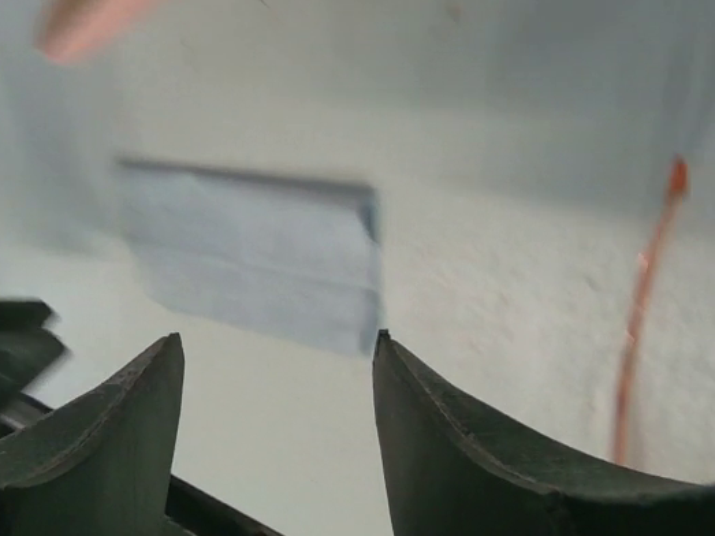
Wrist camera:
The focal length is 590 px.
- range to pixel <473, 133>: 18 centimeters
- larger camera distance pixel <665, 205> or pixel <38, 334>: Pixel <38, 334>
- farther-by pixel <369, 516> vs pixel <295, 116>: 6 centimeters
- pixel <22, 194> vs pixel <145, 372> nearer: Pixel <145, 372>
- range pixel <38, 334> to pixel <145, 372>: 15 centimeters
